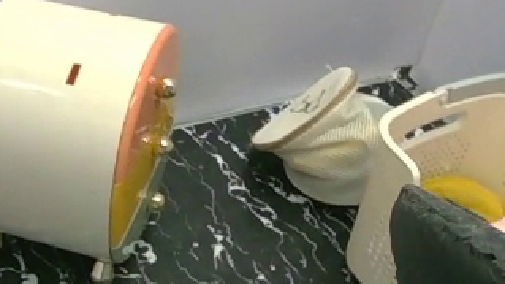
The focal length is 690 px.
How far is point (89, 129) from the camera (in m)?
0.582
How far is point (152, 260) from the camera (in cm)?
75.2
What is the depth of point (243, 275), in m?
0.755
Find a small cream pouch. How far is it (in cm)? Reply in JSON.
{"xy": [320, 138], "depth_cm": 80.9}
